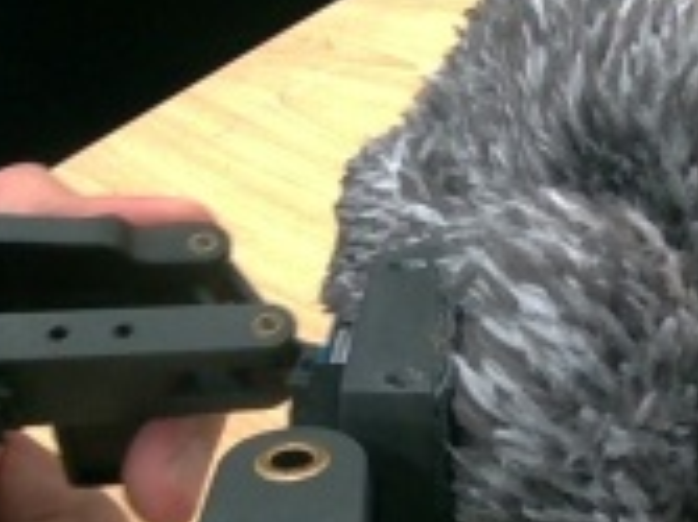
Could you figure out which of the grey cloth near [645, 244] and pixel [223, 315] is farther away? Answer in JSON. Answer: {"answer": "pixel [223, 315]"}
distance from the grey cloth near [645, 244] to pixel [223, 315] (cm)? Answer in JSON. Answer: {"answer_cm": 9.4}
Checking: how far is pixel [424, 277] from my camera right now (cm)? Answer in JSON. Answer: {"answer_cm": 9.2}
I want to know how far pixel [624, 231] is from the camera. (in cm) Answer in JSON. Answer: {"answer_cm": 8.0}
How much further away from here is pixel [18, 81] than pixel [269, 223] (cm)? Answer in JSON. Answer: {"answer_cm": 65.5}
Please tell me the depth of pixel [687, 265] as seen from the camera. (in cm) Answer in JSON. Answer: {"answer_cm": 8.2}
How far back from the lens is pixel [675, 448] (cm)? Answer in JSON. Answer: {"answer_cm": 7.4}
